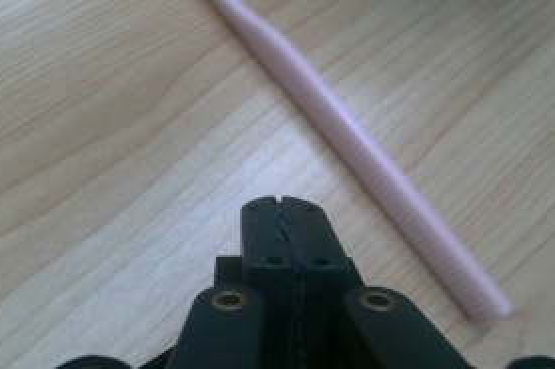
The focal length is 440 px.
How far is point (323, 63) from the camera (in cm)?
15.4
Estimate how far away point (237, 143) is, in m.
0.14
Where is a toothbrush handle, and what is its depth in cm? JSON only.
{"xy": [387, 181], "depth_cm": 13.9}
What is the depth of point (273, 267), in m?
0.08
